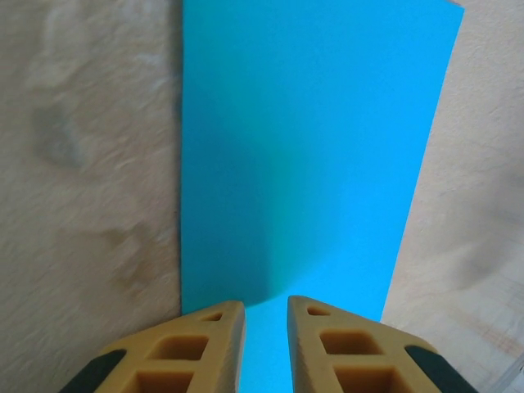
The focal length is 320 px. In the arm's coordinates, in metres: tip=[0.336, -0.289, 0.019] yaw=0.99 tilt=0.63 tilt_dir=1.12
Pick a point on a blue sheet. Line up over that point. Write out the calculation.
Blue sheet: pixel (312, 94)
Going straight down, the gripper lands at: (257, 307)
Offset right in the image ≈ 0.015 m
Offset up in the image ≈ 0.060 m
Image right, in the arm's axes = (cos(yaw), sin(yaw)) = (cos(0.99), sin(0.99)) = (0.549, 0.836)
Image up, in the arm's axes = (-sin(yaw), cos(yaw)) = (-0.836, 0.549)
Move = offset right * image right + offset up * image up = 0.015 * (0.549, 0.836) + 0.060 * (-0.836, 0.549) = (-0.042, 0.045) m
New position = tip + move = (0.336, -0.289) + (-0.042, 0.045) = (0.294, -0.244) m
Length of the move = sqrt((-0.042)^2 + 0.045^2) = 0.062 m
Lined up before moving (within 0.02 m)? 0.062 >= 0.02, so no
